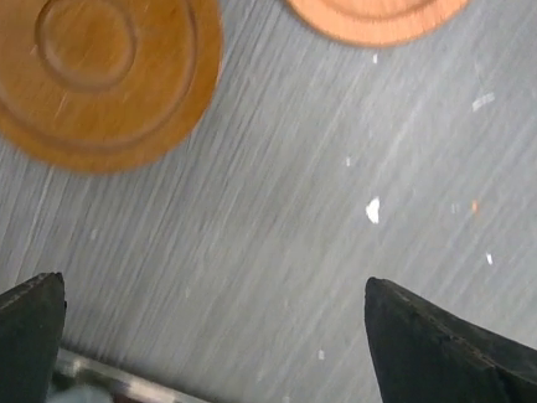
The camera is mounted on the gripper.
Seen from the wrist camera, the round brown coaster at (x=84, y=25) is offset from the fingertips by 0.052 meters left.
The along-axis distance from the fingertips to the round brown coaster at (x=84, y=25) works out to 0.115 meters.
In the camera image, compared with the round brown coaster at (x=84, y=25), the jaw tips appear lower.
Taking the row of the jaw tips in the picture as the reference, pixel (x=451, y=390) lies below it.
